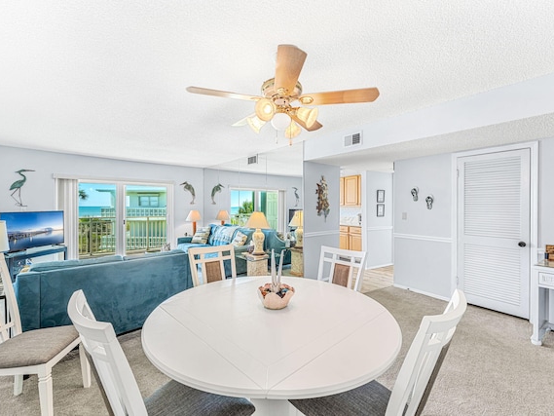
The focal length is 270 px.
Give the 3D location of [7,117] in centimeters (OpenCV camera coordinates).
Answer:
(-301, -101, 298)

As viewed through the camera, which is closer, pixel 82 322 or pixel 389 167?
pixel 82 322

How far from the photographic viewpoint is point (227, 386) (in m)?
0.91

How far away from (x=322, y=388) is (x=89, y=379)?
1.90 m

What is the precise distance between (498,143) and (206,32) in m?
3.39

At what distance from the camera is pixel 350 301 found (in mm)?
1729

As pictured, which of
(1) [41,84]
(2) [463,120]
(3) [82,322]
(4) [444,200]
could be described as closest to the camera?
(3) [82,322]

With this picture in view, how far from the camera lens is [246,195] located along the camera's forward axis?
703cm

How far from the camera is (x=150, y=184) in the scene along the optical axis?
6050 millimetres

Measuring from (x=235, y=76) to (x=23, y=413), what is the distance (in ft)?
8.66

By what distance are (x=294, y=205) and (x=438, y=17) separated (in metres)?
5.89

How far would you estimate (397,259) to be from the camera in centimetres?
444

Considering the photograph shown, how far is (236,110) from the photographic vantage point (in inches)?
111

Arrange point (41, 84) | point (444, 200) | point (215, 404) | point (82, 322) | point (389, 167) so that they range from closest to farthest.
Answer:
point (82, 322) → point (215, 404) → point (41, 84) → point (444, 200) → point (389, 167)

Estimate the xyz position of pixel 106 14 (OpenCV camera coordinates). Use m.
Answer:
(-0.88, -1.00, 1.40)

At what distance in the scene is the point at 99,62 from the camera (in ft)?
6.14

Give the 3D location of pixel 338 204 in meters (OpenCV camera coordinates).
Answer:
(1.07, -0.07, 4.84)

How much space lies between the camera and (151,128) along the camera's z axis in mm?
3417

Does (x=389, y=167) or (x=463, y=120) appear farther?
(x=389, y=167)

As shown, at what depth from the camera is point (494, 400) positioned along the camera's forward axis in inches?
73.9

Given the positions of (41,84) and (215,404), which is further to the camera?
(41,84)

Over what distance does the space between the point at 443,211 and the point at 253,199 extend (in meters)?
4.36

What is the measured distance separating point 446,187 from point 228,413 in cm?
393
